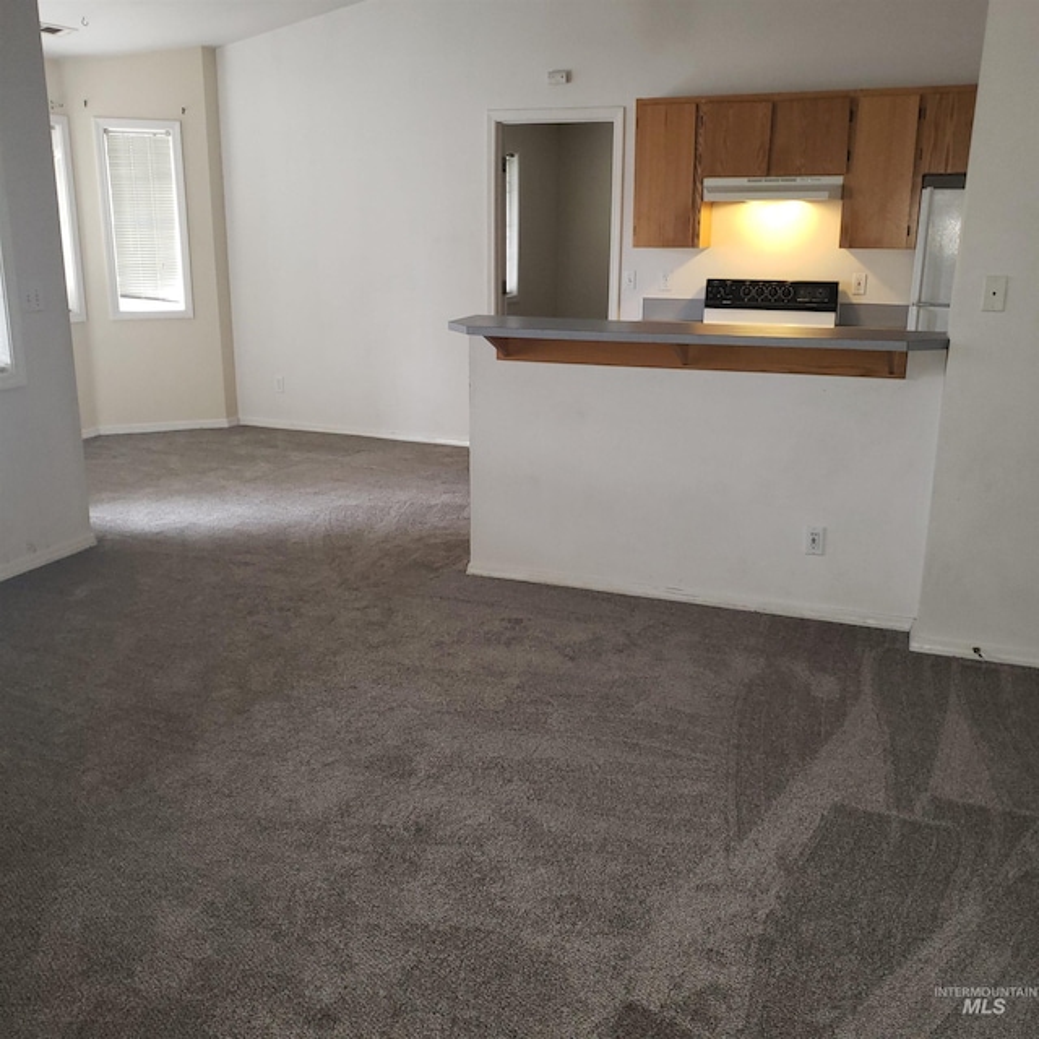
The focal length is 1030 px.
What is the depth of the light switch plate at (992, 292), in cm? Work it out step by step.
Opposite edges: (996, 275), (992, 312)
Physical size ≈ 11.8 cm
Apparent size = sqrt((996 - 992)^2 + (312 - 275)^2) = 37 px
Distance = focal length * physical size / apparent size = 1030 * 11.8 / 37 = 328.5 cm
